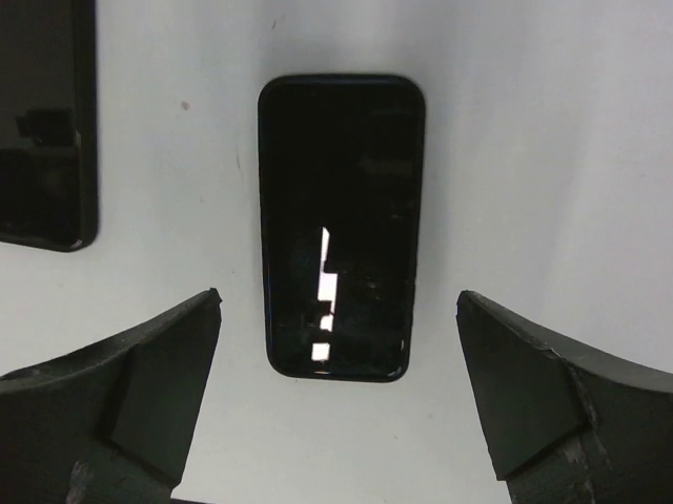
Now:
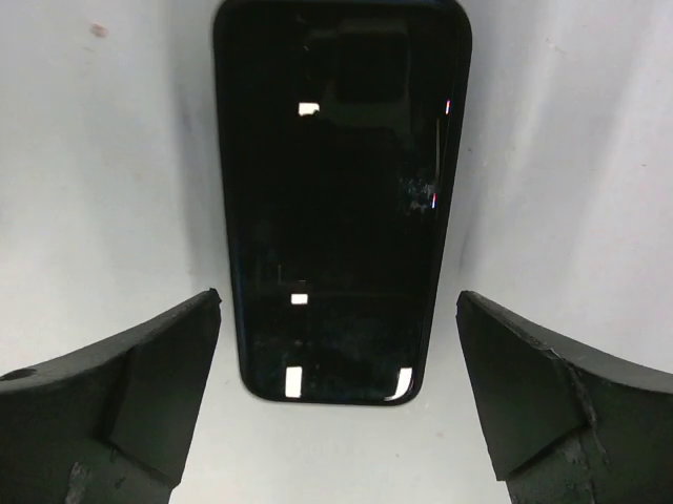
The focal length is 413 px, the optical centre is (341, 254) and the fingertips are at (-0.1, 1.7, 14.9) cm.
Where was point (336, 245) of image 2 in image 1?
[339, 247]
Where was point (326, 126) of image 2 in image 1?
[336, 164]
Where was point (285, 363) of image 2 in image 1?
[301, 342]
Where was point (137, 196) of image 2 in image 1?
[200, 215]
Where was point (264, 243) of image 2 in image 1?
[287, 247]
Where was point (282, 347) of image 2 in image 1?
[299, 328]
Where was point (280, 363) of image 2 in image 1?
[297, 343]
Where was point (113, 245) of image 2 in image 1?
[179, 252]
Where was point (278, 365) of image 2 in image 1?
[296, 344]
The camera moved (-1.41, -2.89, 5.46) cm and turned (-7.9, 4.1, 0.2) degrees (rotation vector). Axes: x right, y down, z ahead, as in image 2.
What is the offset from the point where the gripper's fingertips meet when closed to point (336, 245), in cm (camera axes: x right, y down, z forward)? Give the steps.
Match in image 1: (339, 247)
Lens distortion: small
With the camera's turn undone = (339, 247) rotated by (7.9, -4.1, -0.2) degrees = (309, 189)
Shift in y = 189 - 245 = -56 px
Pixels from centre = 189 - 254 = -65 px
Depth = (focal length × move down - pixels from centre × move ahead) / shift = (413 × (-2.89) - (-65) × 5.46) / (-56) = (-1193.57 - (-354.9)) / (-56) = -838.67 / (-56) = 15.0 cm
Right of the camera = (x - centre x) × depth / focal length = (336 - 341) × 15.0 / 413 = -0.2 cm
Down from the camera = (y - centre y) × depth / focal length = (245 - 254) × 15.0 / 413 = -0.3 cm
From the fingertips = (right, down, depth) - fingertips = (-0.2, -0.3, 15.0) - (-0.1, 1.7, 14.9) = (-0.1, -2.0, 0.1) cm
Would closing now pinch that exact spot? no
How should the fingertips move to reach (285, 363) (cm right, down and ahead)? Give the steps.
Match in image 1: (301, 342)
Lens distortion: small
With the camera's turn undone = (301, 342) rotated by (7.9, -4.1, -0.2) degrees = (272, 285)
Shift in y = 285 - 363 = -78 px
Pixels from centre = 285 - 254 = 31 px
Depth = (focal length × move down - pixels from centre × move ahead) / shift = (413 × (-2.89) - 31 × 5.46) / (-78) = (-1193.57 - 169.26) / (-78) = -1362.83 / (-78) = 17.5 cm
Right of the camera = (x - centre x) × depth / focal length = (285 - 341) × 17.5 / 413 = -2.4 cm
Down from the camera = (y - centre y) × depth / focal length = (363 - 254) × 17.5 / 413 = 4.6 cm
From the fingertips = (right, down, depth) - fingertips = (-2.4, 4.6, 17.5) - (-0.1, 1.7, 14.9) = (-2.3, 2.9, 2.6) cm
Would closing now pinch that exact spot? no
